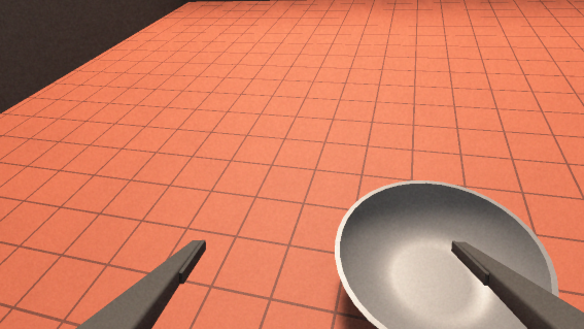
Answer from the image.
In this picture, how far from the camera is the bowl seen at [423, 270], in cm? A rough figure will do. Around 23 centimeters.
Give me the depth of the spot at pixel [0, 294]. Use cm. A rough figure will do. Maybe 25 centimeters.
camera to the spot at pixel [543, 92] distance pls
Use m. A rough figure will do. Around 0.38 meters.
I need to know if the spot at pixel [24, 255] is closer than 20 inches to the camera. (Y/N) Y
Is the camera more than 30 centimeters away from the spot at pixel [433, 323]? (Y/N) N
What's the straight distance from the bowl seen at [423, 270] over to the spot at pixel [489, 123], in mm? Roughly 201 millimeters.
